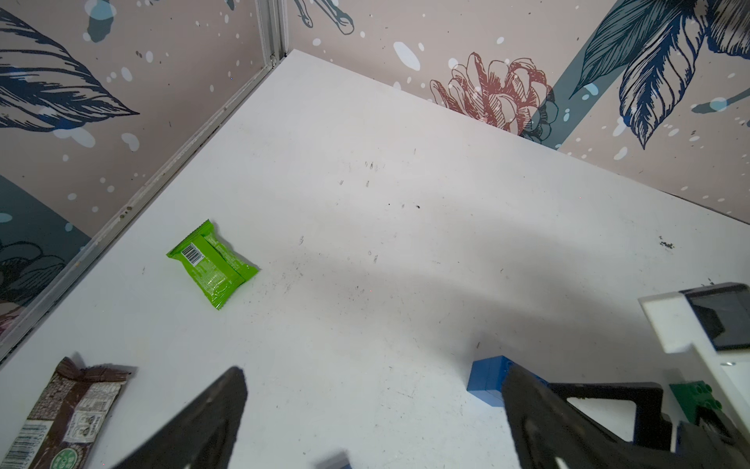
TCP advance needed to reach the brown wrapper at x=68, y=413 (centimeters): 6.3
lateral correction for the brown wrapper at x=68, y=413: left
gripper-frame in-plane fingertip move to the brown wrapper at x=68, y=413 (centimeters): 24.4 to the left / 13.1 down
